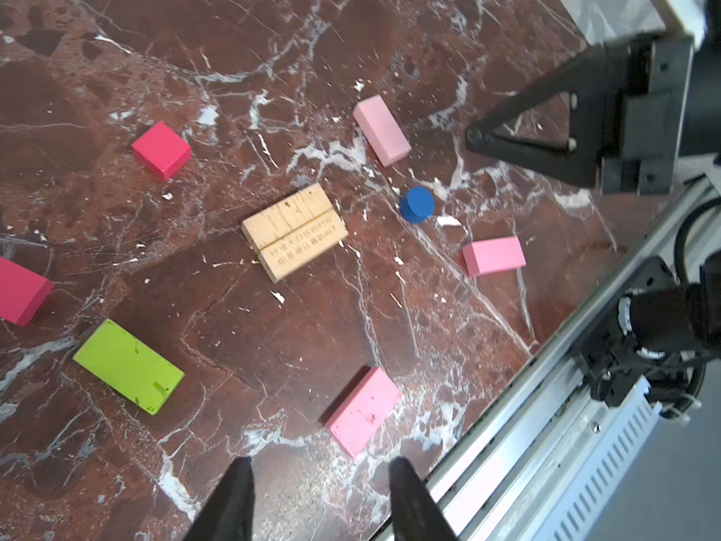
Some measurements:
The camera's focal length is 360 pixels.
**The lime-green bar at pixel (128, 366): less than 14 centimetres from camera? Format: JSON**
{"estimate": false}

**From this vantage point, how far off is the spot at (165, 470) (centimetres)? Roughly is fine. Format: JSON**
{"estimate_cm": 22}

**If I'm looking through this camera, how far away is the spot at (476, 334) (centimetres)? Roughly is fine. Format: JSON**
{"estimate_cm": 35}

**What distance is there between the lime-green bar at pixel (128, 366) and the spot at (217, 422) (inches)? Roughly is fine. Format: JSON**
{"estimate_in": 3}

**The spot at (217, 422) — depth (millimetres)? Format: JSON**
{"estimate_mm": 243}

